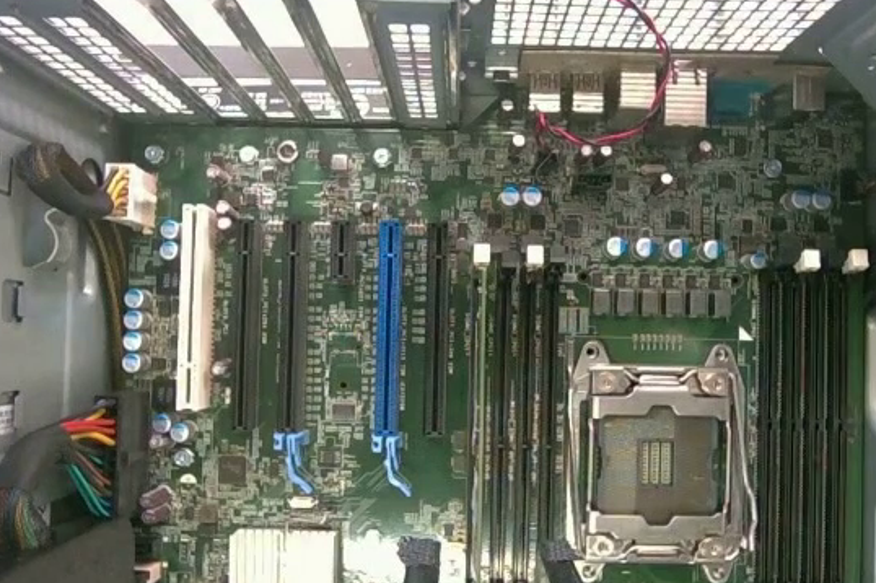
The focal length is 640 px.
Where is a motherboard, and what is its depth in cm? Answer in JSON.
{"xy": [495, 339], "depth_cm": 27.9}
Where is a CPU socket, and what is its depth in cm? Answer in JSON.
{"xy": [658, 481], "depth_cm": 27.6}
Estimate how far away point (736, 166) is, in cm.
28.3
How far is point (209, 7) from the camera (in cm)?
18.4
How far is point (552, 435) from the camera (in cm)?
27.8
